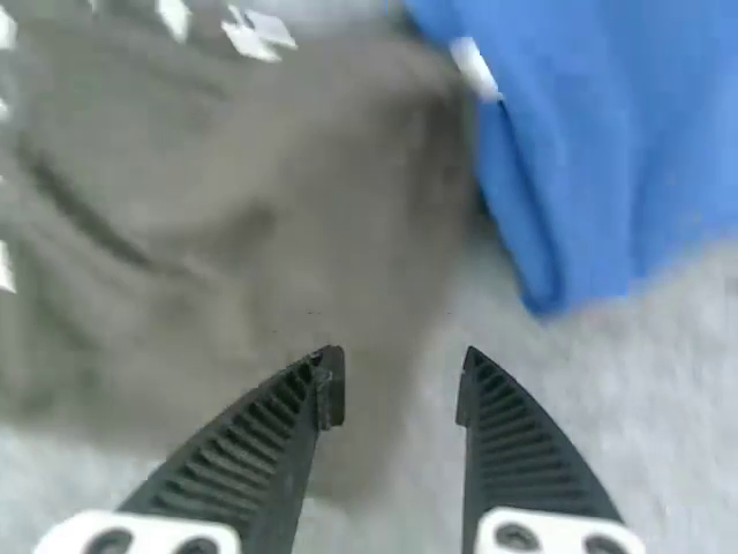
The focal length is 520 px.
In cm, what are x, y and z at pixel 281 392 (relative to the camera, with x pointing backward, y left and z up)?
(-11.3, 2.1, -2.5)

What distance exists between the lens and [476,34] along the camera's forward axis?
0.161 meters

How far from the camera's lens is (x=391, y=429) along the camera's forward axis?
209 millimetres

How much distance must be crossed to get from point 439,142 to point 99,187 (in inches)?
4.68

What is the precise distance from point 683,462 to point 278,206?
20.2 cm

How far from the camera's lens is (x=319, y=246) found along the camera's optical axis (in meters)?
0.192

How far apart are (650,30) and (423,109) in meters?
0.077

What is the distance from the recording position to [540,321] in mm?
207

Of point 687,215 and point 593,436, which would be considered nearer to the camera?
point 687,215

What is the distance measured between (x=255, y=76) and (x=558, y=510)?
0.160 meters

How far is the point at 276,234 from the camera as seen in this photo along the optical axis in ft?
0.624

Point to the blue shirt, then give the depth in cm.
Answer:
(612, 140), 17.2 cm

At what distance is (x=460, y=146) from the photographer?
7.35 inches

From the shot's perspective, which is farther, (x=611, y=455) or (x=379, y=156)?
(x=611, y=455)

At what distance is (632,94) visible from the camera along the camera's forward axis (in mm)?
172

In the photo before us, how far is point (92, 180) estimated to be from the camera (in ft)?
0.585

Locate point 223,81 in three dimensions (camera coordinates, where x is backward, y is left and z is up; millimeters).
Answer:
(-179, 54, 67)

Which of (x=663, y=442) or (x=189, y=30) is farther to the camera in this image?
(x=663, y=442)
